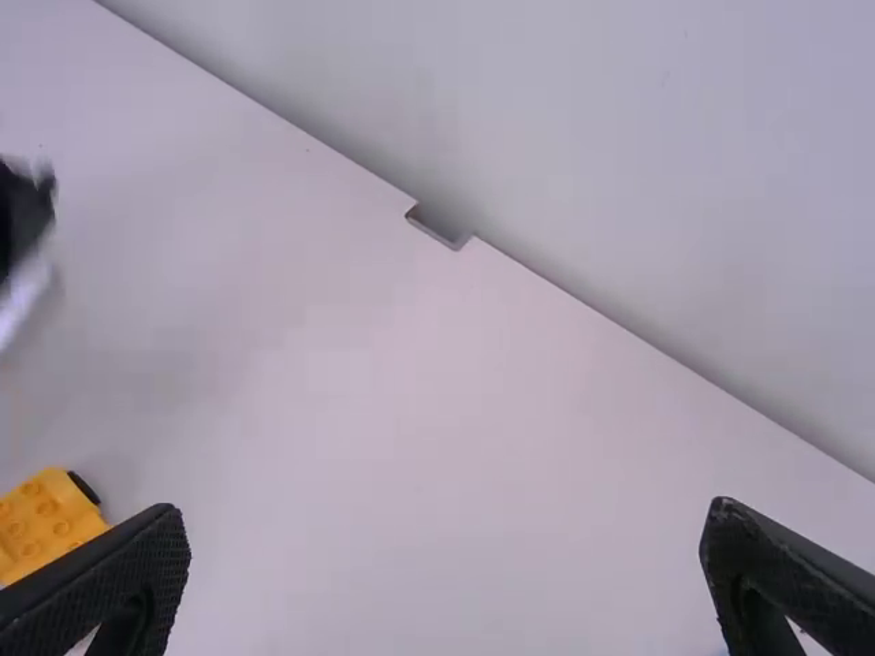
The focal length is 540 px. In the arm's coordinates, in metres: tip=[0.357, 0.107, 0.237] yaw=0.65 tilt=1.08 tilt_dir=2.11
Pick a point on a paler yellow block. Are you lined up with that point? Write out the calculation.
Paler yellow block: at (47, 515)
Going straight down, the gripper lands at: (352, 654)
Offset right in the image ≈ -0.185 m
Offset up in the image ≈ 0.066 m
Image right, in the arm's axes = (cos(yaw), sin(yaw)) = (cos(0.65), sin(0.65)) = (0.796, 0.605)
Image up, in the arm's axes = (-sin(yaw), cos(yaw)) = (-0.605, 0.796)
Move = offset right * image right + offset up * image up = -0.185 * (0.796, 0.605) + 0.066 * (-0.605, 0.796) = (-0.187, -0.059) m
Goal = tip + move = (0.357, 0.107) + (-0.187, -0.059) = (0.170, 0.048) m
Distance to move = sqrt((-0.187)^2 + (-0.059)^2) = 0.196 m
Lined up (within 0.02 m)? 0.196 >= 0.02, so no
